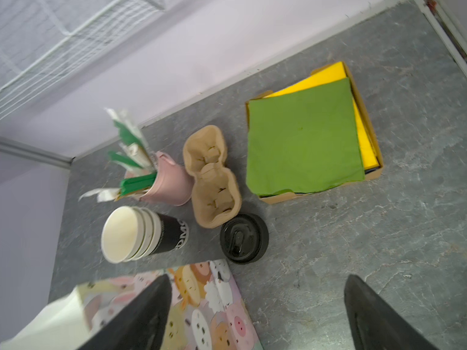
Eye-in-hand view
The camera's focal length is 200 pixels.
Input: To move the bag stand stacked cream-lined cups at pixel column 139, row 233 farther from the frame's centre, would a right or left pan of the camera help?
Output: right
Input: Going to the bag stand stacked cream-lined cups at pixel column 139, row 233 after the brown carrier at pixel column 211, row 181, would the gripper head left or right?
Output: left
